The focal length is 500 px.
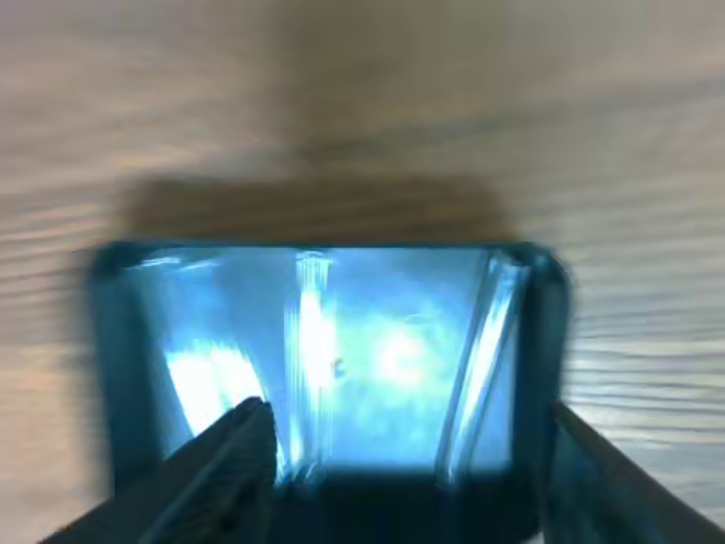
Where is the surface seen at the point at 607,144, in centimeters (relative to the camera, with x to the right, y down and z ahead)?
(10.4, -5.4, 20.2)

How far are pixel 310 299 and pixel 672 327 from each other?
16.4 centimetres

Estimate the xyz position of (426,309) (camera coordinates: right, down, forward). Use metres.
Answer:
(0.028, 0.016, 0.215)

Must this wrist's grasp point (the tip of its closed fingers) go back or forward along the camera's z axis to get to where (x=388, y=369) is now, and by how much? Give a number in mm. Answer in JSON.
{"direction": "forward", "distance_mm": 124}

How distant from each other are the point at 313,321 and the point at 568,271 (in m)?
0.115

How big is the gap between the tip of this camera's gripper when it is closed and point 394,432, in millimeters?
136

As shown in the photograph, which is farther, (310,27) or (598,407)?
(598,407)

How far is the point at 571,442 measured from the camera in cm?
7.4

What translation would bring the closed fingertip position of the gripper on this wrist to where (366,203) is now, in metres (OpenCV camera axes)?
(-0.006, -0.061, 0.114)

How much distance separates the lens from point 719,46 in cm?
19.1

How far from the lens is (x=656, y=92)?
197mm

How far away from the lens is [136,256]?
0.716 feet

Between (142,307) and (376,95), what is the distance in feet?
0.443

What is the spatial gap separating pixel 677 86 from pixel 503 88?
0.073m

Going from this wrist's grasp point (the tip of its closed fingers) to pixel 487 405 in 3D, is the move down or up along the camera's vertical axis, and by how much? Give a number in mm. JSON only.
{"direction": "down", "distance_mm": 30}

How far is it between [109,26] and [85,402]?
0.166 m

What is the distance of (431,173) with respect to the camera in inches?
8.19

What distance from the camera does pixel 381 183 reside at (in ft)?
0.691

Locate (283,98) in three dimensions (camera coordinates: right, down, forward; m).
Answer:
(-0.032, -0.071, 0.207)

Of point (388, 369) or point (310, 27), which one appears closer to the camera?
point (310, 27)

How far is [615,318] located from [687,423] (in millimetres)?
66

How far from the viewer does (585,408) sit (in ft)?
0.731

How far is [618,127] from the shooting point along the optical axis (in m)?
0.200

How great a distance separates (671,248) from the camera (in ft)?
0.681
